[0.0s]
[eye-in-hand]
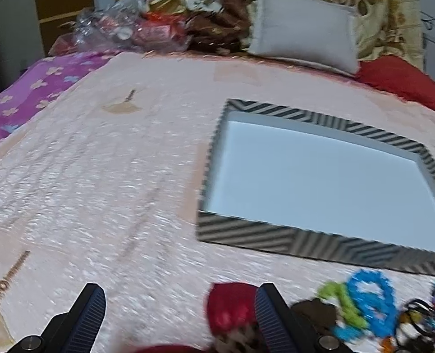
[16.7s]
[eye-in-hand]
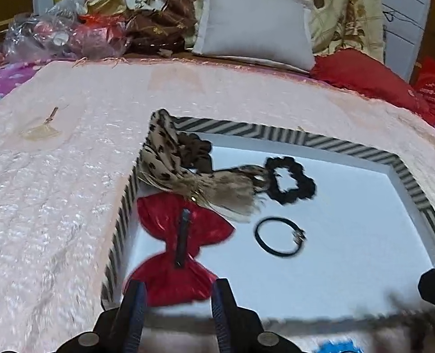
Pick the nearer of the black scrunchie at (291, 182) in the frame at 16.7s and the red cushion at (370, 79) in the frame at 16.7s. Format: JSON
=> {"result": "black scrunchie"}
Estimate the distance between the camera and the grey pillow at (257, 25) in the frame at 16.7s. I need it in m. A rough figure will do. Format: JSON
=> {"result_m": 0.82}
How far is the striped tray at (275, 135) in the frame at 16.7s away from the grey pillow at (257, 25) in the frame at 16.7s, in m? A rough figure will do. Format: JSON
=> {"result_m": 0.68}
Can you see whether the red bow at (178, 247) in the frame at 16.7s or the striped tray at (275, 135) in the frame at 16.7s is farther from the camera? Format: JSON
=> {"result": "striped tray"}
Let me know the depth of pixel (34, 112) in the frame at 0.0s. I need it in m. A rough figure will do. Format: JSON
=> {"result_m": 0.44}
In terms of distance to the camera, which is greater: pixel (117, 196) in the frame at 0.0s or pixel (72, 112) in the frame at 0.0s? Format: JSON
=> {"result": "pixel (72, 112) in the frame at 0.0s"}
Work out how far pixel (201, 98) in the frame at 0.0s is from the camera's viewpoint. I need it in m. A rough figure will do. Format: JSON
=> {"result_m": 0.47}
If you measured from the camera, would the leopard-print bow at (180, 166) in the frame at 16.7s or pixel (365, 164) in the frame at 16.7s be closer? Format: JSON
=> {"result": "leopard-print bow at (180, 166) in the frame at 16.7s"}
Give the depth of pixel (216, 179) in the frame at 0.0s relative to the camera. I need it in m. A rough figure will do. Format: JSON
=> {"result_m": 0.29}
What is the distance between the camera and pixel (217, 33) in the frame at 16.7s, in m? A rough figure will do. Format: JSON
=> {"result_m": 0.81}
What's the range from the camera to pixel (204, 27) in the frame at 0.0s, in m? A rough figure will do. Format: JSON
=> {"result_m": 0.85}
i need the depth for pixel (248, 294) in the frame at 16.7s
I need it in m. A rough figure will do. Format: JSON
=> {"result_m": 0.19}
